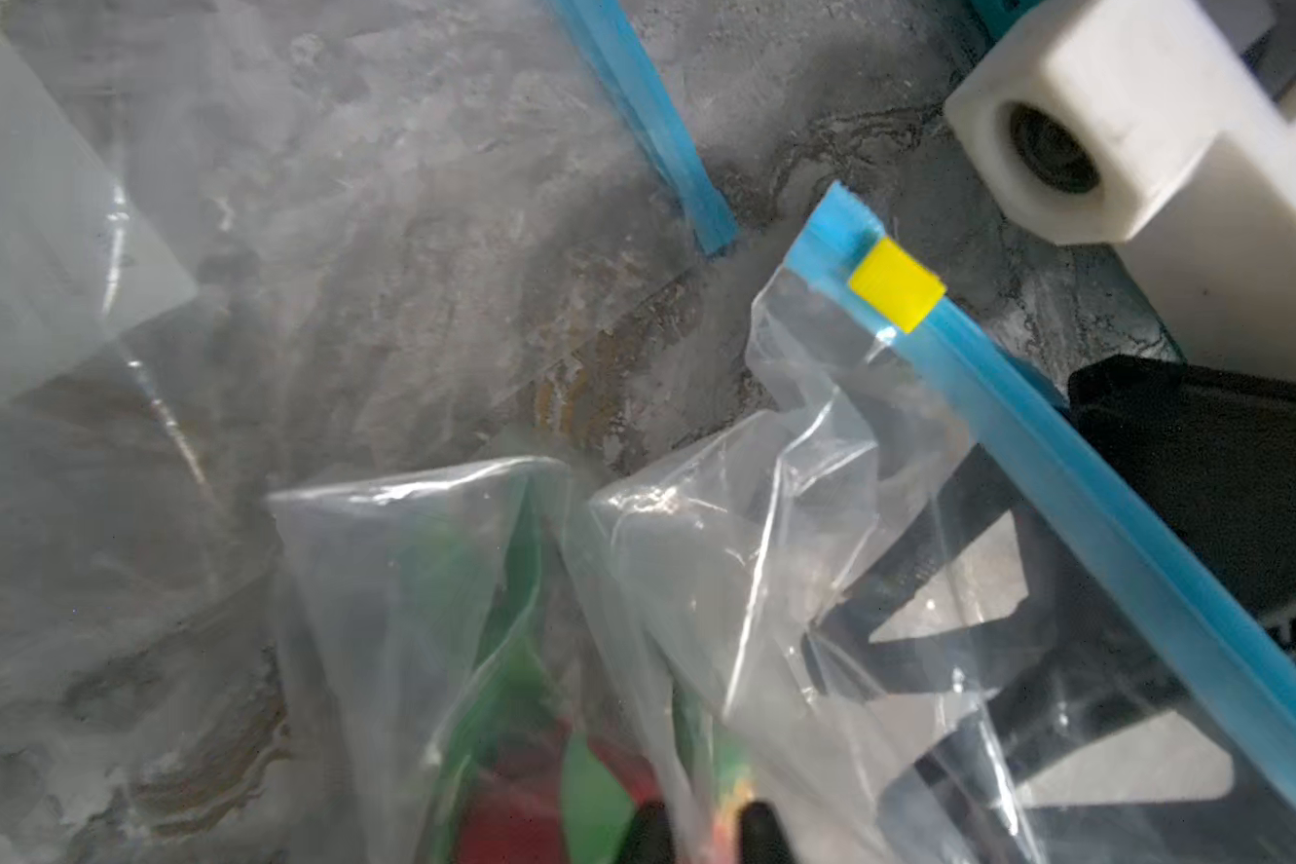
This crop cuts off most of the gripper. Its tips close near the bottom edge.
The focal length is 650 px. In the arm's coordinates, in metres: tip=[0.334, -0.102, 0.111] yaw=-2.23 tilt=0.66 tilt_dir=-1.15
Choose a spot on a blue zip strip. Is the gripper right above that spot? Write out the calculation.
Blue zip strip: pixel (679, 158)
Where the gripper would land: (594, 694)
Error right in the image ≈ 0.022 m
Error up in the image ≈ 0.154 m
Image right, in the arm's axes = (cos(yaw), sin(yaw)) = (cos(-2.23), sin(-2.23)) = (-0.612, -0.790)
Image up, in the arm's axes = (-sin(yaw), cos(yaw)) = (0.790, -0.612)
Move = error right * image right + error up * image up = 0.022 * (-0.612, -0.790) + 0.154 * (0.790, -0.612) = (0.108, -0.112) m
New position = tip + move = (0.334, -0.102) + (0.108, -0.112) = (0.442, -0.214) m
Distance to move = sqrt(0.108^2 + (-0.112)^2) = 0.156 m
Lined up (within 0.02 m)? 0.156 >= 0.02, so no
